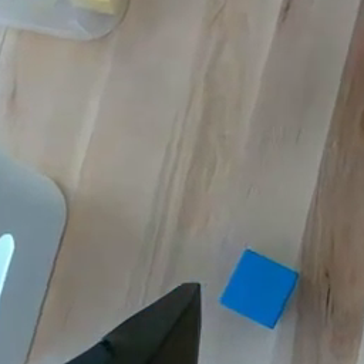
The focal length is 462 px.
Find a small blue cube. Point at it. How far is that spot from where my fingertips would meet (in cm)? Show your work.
Where the fingertips would meet: at (294, 308), depth ≈ 11.0 cm
Small blue cube: at (259, 287), depth ≈ 22.7 cm
Ahead = object depth − fingertip depth = 22.7 − 11.0 = 11.7 cm
Right of the fingertips ≈ -0.6 cm
Down from the fingertips ≈ 1.1 cm
Straight-line distance = √(ahead² + right² + down²) = √(11.7² + (-0.6)² + 1.1²) = 11.8 cm
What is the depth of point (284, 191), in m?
0.260
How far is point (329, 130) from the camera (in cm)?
26.1
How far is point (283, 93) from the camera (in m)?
0.266
